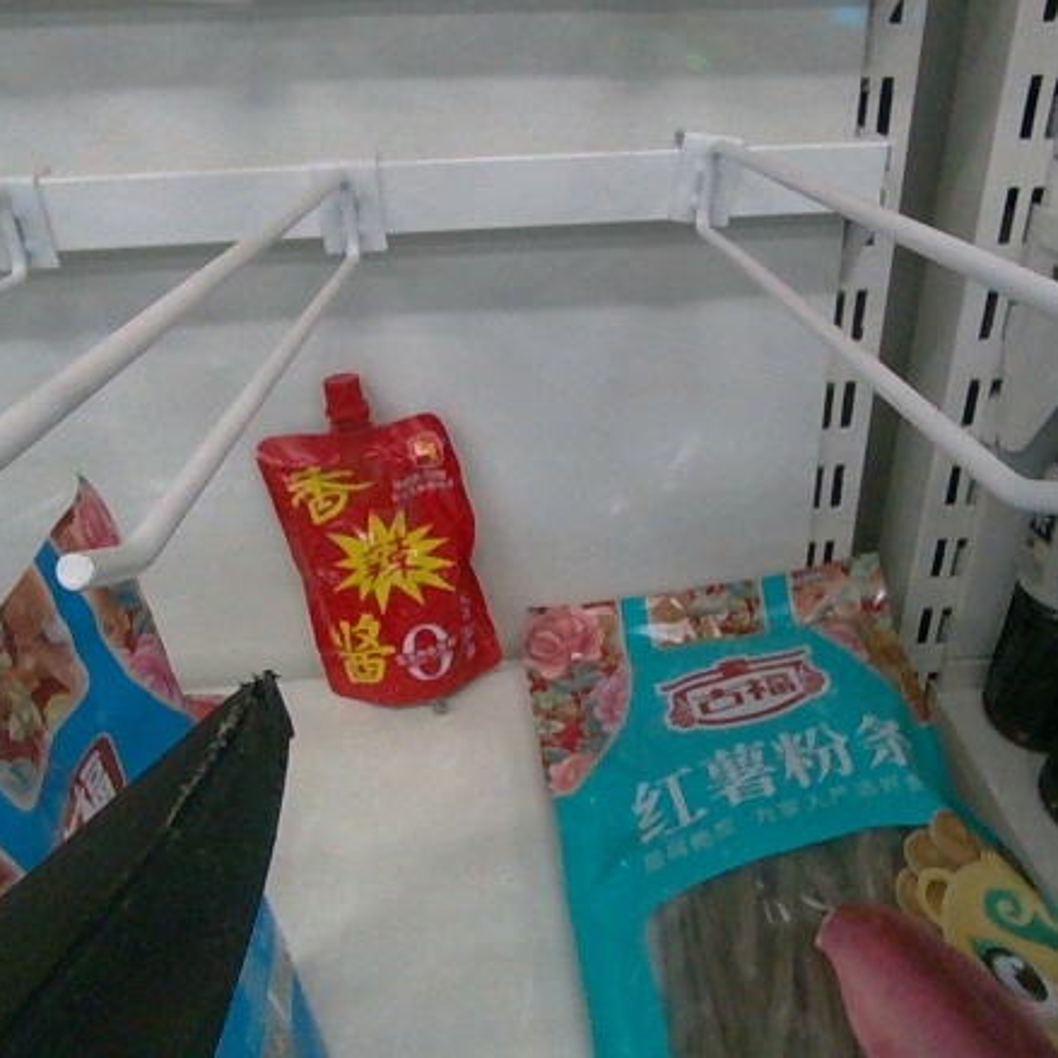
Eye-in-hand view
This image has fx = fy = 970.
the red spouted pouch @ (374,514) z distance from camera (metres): 0.479
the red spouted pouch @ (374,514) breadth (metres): 0.091
